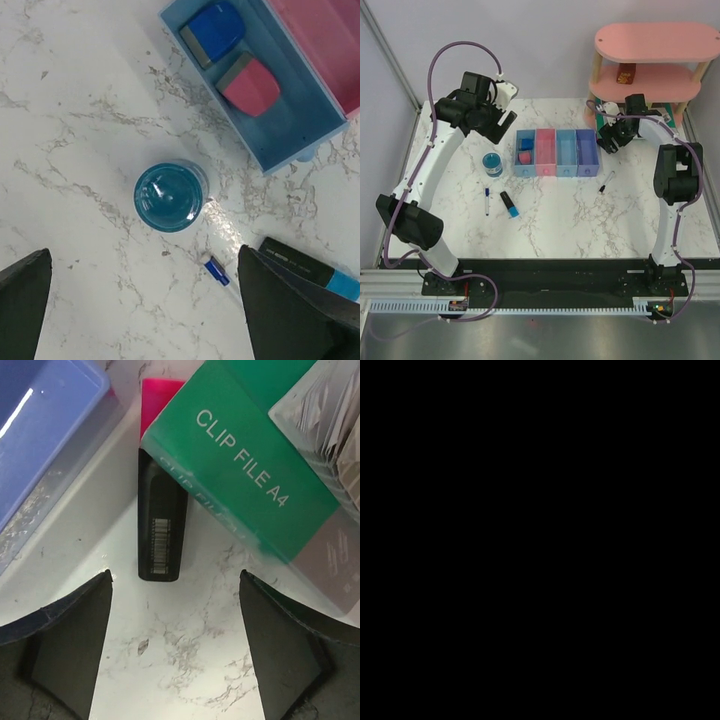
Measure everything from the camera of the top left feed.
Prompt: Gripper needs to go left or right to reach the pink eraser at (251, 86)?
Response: right

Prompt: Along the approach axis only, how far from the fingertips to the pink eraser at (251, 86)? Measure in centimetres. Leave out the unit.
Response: 22.2

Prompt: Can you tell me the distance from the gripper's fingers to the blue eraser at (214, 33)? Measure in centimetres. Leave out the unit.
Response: 27.1

